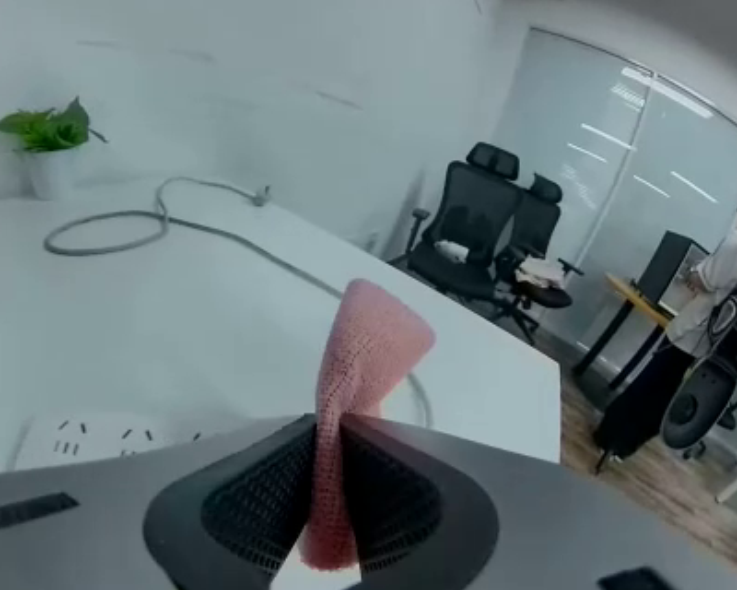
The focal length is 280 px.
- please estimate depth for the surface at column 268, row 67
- 628 mm
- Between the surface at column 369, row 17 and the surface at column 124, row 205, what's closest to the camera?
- The surface at column 124, row 205
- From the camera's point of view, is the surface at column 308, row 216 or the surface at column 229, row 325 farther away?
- The surface at column 308, row 216
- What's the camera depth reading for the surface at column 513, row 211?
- 1711 mm
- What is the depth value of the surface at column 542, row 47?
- 1620 mm
